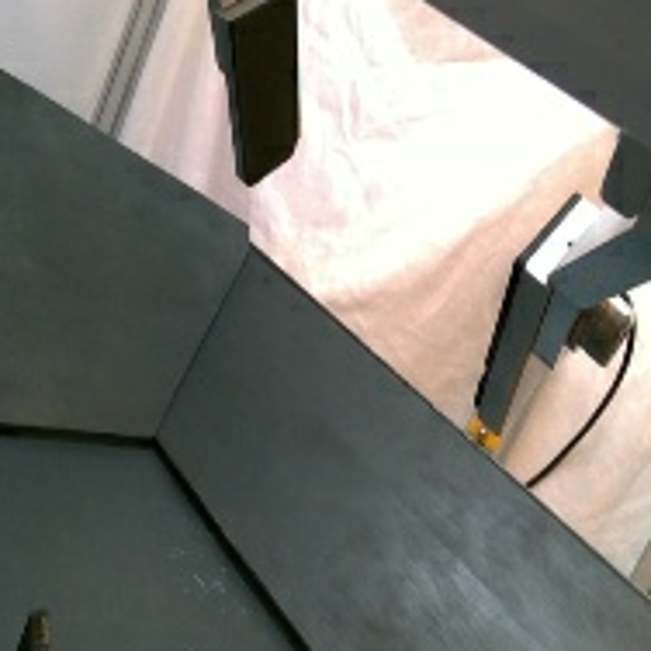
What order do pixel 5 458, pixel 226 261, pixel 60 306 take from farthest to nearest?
pixel 226 261
pixel 60 306
pixel 5 458

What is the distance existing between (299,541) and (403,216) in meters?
0.325

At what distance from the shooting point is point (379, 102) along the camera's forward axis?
0.691 meters

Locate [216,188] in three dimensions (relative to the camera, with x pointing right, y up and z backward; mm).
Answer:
(-172, 161, -871)

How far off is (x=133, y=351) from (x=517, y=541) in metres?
0.342

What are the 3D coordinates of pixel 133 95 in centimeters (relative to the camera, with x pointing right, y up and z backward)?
(-32.1, 28.8, -92.8)

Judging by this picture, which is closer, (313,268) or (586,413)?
(586,413)

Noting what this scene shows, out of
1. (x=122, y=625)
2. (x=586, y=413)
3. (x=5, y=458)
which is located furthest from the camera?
(x=586, y=413)

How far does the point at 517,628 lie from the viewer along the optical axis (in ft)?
1.229

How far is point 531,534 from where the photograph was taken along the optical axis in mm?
418

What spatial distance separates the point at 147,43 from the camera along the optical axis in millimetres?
918

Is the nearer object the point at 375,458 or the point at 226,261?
the point at 375,458

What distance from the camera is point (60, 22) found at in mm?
858

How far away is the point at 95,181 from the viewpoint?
47.2 centimetres

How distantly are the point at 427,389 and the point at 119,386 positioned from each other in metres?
0.302

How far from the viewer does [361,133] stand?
69.1 cm

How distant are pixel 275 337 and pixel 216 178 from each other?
393 mm

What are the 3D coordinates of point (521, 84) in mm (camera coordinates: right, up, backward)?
(213, 196, -596)

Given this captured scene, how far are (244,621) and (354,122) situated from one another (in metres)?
0.488

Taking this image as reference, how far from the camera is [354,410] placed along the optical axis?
1.615ft

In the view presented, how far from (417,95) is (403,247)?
0.153 m

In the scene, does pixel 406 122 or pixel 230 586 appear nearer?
pixel 230 586

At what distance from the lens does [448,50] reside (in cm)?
66.3
